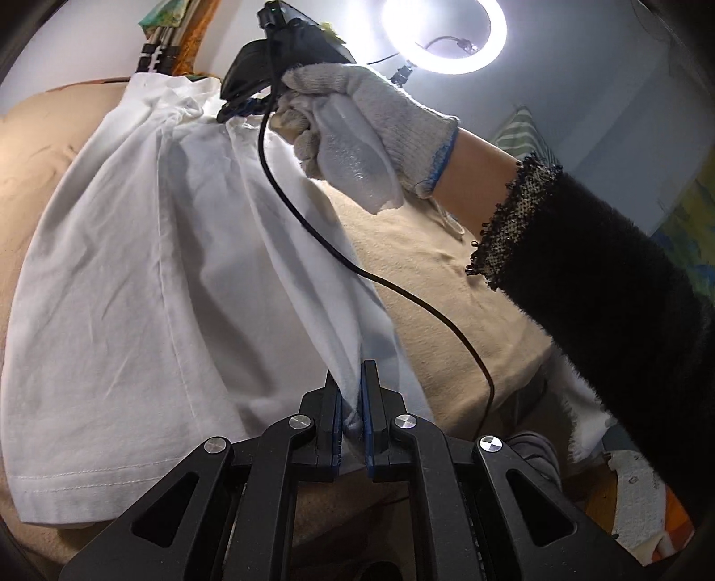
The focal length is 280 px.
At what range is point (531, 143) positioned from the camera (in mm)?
633

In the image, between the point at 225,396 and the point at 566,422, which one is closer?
the point at 225,396

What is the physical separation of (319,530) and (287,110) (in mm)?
252

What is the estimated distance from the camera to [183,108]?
0.202 metres

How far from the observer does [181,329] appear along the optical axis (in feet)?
0.340

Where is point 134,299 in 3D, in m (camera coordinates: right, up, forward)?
(-0.100, -0.001, 0.097)

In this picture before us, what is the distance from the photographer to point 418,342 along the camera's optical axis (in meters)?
0.189

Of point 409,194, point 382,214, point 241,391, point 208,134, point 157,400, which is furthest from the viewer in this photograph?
point 409,194

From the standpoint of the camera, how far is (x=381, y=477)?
6.5 centimetres

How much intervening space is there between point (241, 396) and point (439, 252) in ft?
0.825

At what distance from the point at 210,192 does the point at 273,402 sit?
14.6 centimetres

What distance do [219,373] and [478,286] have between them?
0.285 meters

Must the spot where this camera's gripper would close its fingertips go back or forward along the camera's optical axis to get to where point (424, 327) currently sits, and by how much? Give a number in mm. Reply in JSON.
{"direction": "forward", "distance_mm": 71}

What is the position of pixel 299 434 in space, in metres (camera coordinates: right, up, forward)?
(-0.016, -0.041, 0.072)

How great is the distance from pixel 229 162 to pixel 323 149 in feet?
0.301

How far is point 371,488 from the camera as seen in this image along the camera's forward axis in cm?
11.3

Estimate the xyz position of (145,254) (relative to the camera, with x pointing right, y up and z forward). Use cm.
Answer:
(-10.8, 2.1, 11.1)

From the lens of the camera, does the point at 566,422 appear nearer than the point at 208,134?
No

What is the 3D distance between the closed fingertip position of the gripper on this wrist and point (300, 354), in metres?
0.028

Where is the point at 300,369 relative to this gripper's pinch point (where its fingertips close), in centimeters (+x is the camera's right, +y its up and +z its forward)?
(-2.6, -0.2, 0.4)

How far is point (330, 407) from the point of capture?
89 millimetres

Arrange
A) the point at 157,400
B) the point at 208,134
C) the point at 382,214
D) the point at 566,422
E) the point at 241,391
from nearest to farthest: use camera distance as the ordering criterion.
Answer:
the point at 157,400, the point at 241,391, the point at 208,134, the point at 382,214, the point at 566,422

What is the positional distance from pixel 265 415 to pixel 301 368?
0.032 meters

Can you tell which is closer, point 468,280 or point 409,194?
point 468,280

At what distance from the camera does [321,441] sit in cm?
7.4

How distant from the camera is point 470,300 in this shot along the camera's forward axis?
0.878 ft

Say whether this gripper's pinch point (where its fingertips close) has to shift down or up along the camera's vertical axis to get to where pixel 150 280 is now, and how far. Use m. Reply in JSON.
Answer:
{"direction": "up", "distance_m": 0.042}
